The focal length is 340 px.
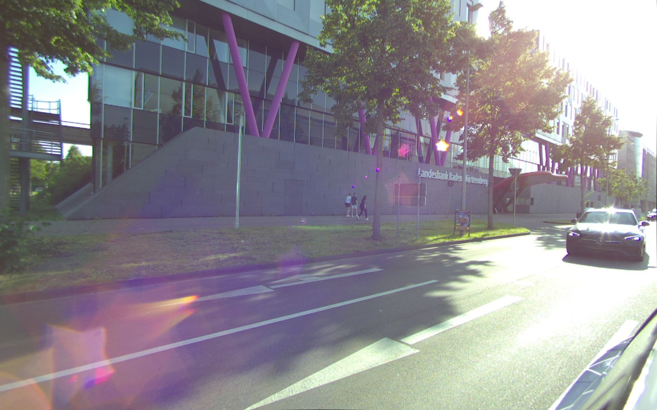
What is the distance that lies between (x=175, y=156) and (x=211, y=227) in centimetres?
620

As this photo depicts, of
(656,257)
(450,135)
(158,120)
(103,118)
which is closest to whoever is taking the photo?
(656,257)

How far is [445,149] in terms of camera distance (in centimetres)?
3619

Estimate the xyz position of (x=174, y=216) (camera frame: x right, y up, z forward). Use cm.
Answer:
(-810, -78, 1843)

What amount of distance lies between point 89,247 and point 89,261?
188cm

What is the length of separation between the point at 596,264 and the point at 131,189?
18651 millimetres

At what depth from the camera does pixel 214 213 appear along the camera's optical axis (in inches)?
779

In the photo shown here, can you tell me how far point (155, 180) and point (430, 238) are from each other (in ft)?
45.8

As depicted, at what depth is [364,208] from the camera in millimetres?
22657

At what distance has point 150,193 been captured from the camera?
692 inches

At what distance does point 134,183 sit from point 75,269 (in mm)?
11820

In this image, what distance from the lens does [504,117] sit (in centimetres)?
1718

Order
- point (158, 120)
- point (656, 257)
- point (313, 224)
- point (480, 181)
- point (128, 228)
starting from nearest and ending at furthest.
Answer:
point (656, 257)
point (128, 228)
point (313, 224)
point (158, 120)
point (480, 181)

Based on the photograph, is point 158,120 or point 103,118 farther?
point 158,120

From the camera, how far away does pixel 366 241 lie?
11.9 m

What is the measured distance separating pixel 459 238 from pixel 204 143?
14.2m

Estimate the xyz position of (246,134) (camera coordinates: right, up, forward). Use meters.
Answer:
(-4.81, 3.98, 20.97)

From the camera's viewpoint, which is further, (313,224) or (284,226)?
(313,224)

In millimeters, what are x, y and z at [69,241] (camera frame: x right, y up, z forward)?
(-6743, -1031, 8988)

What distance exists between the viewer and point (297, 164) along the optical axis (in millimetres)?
23483

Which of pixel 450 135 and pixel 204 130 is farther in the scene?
pixel 450 135

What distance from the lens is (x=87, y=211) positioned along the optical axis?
1590cm

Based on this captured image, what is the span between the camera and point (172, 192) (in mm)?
18274
